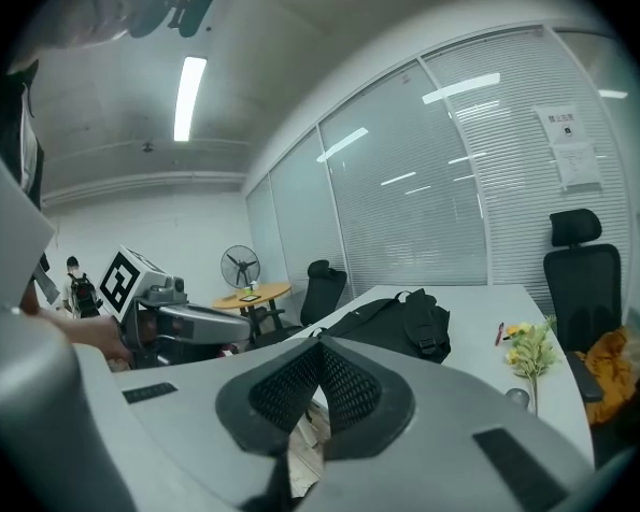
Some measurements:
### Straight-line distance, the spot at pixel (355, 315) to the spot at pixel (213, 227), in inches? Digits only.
124.0

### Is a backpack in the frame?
Yes

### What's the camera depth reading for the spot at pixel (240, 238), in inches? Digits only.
117.2

